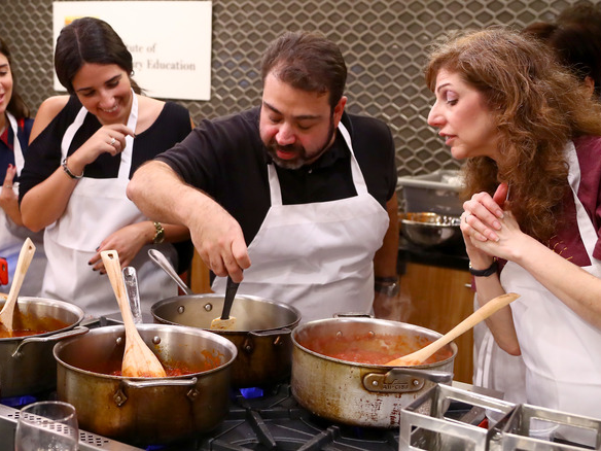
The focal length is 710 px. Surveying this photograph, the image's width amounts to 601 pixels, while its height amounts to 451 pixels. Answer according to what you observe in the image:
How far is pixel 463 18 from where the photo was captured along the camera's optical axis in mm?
3753

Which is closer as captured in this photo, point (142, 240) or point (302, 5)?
point (142, 240)

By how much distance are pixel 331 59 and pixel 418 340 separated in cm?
80

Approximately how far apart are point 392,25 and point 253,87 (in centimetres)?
99

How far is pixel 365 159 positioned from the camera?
2280mm

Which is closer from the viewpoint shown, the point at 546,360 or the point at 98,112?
the point at 546,360

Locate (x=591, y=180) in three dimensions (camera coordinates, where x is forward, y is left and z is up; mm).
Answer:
(1588, -642, 99)

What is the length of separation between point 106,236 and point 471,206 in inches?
54.9

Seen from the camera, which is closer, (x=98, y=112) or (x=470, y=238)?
(x=470, y=238)

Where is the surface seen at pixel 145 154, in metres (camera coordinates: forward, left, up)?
(2.50, 0.55, 0.25)

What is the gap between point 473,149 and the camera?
5.66 feet

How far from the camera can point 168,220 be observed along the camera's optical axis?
1.92 metres

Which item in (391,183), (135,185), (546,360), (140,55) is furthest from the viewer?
(140,55)

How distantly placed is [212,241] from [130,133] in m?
0.90

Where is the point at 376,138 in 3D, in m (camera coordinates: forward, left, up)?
(2.32, -0.25, 0.28)

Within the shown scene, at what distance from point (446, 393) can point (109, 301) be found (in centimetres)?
160

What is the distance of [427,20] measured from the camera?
3858 millimetres

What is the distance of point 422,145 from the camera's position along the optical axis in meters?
3.93

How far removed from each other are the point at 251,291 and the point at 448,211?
1439 mm

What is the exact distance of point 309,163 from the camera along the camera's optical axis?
2131 mm

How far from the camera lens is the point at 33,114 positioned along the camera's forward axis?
17.7 ft

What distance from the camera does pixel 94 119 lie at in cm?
254

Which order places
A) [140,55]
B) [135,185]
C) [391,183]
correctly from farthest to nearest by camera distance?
[140,55], [391,183], [135,185]
